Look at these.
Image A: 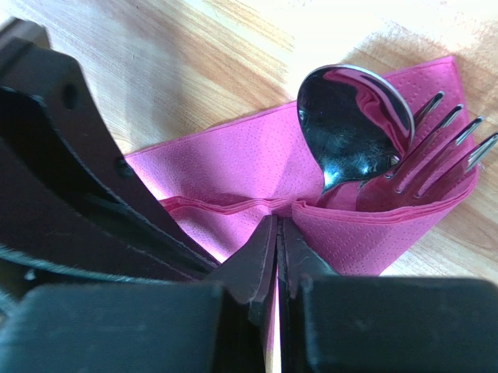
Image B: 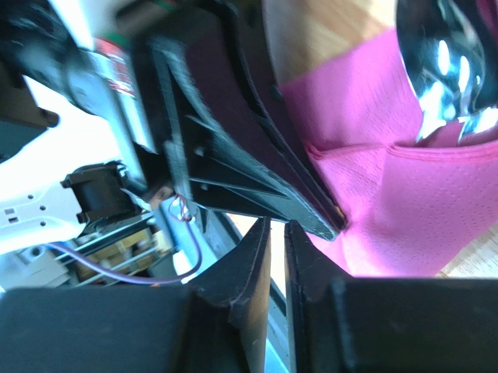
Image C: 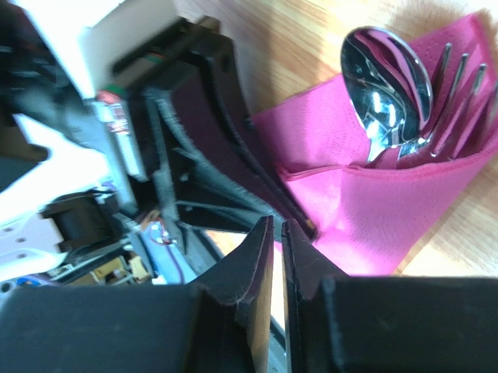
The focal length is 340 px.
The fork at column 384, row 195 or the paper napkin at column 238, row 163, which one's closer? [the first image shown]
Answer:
The fork
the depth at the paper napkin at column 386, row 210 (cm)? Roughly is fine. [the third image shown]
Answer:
14 centimeters
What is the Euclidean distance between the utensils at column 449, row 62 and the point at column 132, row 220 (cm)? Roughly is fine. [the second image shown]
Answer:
46 centimeters
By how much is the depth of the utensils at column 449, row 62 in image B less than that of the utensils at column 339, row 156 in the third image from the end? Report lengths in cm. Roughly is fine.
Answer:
2 centimeters
